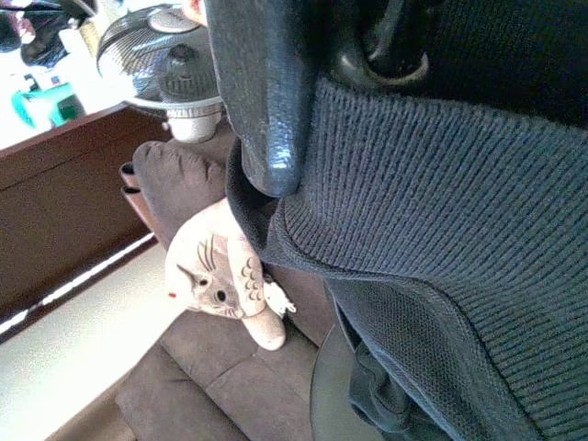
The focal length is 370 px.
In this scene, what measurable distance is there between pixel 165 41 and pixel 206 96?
0.470 feet

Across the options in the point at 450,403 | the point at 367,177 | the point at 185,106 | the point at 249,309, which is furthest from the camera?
the point at 249,309

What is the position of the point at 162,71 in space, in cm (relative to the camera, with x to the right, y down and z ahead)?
(-25.5, -29.5, 71.3)

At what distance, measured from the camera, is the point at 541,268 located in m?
0.06

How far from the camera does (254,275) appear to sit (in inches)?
32.61

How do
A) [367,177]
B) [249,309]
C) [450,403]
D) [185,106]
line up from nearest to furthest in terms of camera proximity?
[367,177]
[450,403]
[185,106]
[249,309]

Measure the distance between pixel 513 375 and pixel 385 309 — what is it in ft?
0.12

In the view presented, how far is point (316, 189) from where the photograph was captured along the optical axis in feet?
0.22

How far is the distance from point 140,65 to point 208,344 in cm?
69.2

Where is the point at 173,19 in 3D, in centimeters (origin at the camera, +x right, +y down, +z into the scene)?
(-23.3, -39.4, 71.2)

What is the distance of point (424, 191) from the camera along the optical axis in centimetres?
6.0

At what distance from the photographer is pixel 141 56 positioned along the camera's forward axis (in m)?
0.72

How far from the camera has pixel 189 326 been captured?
1.02 metres

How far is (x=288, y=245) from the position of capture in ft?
0.26

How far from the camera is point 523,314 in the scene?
7.1 cm

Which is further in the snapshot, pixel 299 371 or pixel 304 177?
pixel 299 371

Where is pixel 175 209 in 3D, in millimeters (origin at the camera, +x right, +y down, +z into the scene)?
(-252, -28, 784)

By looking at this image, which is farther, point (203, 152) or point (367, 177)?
point (203, 152)

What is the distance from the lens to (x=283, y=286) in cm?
84.1

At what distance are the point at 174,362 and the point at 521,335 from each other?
1069 millimetres

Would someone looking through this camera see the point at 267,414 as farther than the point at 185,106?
Yes

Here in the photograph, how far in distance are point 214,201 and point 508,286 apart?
2.359 ft

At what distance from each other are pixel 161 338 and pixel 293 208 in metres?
1.09
